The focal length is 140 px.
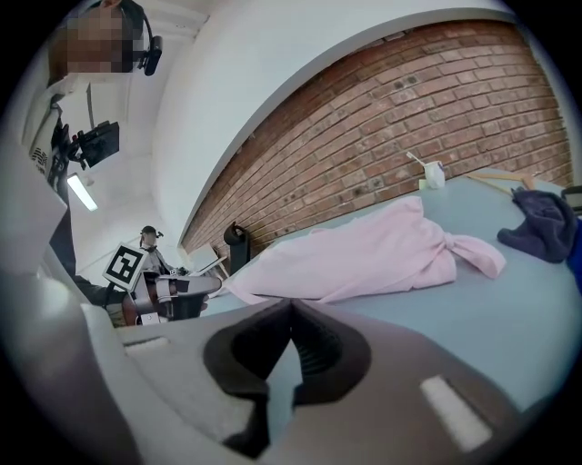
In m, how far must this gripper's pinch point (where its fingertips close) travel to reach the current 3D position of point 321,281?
0.155

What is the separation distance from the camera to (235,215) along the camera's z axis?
3.848 ft

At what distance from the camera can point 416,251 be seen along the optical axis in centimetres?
17.0

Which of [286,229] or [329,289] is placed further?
[286,229]

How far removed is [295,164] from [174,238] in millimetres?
3522

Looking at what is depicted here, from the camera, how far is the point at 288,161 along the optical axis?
2.343 ft

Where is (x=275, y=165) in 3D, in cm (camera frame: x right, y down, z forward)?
(-10.5, -39.6, 76.9)

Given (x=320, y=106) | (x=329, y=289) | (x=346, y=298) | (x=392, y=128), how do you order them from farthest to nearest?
1. (x=320, y=106)
2. (x=392, y=128)
3. (x=329, y=289)
4. (x=346, y=298)

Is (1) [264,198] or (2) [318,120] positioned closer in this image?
(2) [318,120]

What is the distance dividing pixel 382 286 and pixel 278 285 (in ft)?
0.722

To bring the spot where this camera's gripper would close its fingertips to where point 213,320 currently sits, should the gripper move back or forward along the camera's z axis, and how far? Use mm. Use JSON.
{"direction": "back", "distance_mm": 44}

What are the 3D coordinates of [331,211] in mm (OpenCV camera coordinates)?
(207, -110, 710)

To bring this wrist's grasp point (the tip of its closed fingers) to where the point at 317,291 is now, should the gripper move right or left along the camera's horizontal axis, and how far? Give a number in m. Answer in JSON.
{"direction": "right", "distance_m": 0.051}

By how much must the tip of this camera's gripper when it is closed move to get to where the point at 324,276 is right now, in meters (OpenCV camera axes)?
(0.067, 0.033, 0.145)

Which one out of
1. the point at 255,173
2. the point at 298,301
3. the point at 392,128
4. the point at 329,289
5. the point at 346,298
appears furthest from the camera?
the point at 255,173

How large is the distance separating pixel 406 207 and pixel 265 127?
0.815 metres

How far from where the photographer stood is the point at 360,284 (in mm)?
180

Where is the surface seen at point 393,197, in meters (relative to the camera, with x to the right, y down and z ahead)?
(0.452, -0.154, 0.524)

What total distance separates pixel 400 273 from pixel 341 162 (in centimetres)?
58.2

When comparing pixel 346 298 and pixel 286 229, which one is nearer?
pixel 346 298

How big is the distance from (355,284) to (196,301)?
255 millimetres

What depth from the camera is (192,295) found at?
176 mm

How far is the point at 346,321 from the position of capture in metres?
0.067

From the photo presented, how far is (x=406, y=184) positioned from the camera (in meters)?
0.472

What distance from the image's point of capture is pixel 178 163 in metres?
1.124

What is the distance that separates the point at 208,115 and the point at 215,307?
44.12 inches

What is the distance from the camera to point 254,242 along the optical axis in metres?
1.181
